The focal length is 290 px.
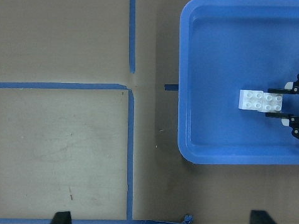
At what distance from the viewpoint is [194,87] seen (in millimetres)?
497

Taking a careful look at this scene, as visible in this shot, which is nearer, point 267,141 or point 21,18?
point 21,18

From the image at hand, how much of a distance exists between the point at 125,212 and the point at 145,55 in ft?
0.905

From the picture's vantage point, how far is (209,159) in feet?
1.576

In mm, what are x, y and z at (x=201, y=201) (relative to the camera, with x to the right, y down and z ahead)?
(92, 158, 519)

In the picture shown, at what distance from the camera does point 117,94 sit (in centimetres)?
49.6

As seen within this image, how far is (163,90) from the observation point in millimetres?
498

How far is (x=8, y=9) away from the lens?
0.476 metres

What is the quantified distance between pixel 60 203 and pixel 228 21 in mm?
425

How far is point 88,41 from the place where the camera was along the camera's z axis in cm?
48.5

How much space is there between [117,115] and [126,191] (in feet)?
0.441

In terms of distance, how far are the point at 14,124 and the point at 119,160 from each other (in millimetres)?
192

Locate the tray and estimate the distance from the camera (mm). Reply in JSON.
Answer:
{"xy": [189, 83], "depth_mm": 494}

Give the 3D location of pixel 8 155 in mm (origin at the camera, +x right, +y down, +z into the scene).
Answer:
(-244, 76, 499)

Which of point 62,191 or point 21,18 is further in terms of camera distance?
point 62,191

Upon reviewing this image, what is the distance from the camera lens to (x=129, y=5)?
0.482 m

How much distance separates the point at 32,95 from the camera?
49.0 cm
